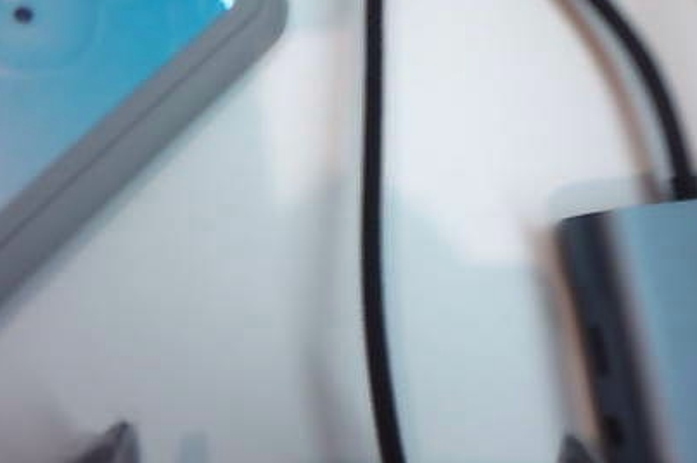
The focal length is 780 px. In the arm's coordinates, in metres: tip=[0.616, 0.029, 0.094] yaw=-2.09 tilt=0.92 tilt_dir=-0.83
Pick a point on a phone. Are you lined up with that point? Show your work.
Phone: pixel (57, 9)
Where the gripper would land, going straight down: (288, 424)
Error right in the image: about -0.043 m
Error up in the image: about 0.063 m
Image right, in the arm's axes = (cos(yaw), sin(yaw)) = (cos(-2.09), sin(-2.09)) = (-0.496, -0.868)
Image up, in the arm's axes = (-sin(yaw), cos(yaw)) = (0.868, -0.496)
Move = error right * image right + error up * image up = -0.043 * (-0.496, -0.868) + 0.063 * (0.868, -0.496) = (0.076, 0.006) m
Goal = tip + move = (0.616, 0.029) + (0.076, 0.006) = (0.692, 0.035) m
Length of the move = sqrt(0.076^2 + 0.006^2) = 0.076 m
Lined up (within 0.02 m)? 0.076 >= 0.02, so no
